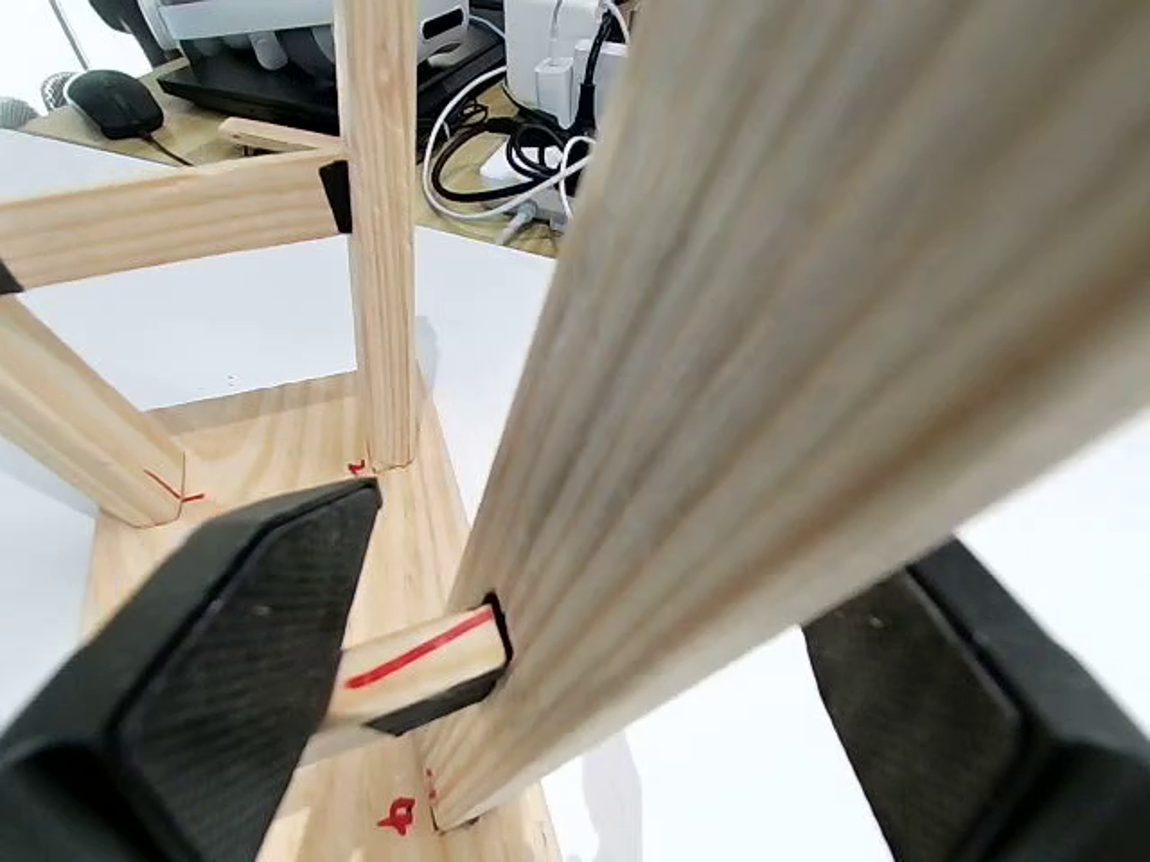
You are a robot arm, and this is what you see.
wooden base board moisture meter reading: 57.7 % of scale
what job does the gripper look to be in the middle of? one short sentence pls It seems to be assembling a wooden frame by fitting upright posts onto a base board.
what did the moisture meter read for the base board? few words 57.7 % of scale
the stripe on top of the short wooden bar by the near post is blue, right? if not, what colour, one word Red
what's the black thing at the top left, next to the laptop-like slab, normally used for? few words moving a computer's cursor
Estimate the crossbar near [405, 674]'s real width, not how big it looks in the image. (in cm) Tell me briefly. About 1.5 cm across.
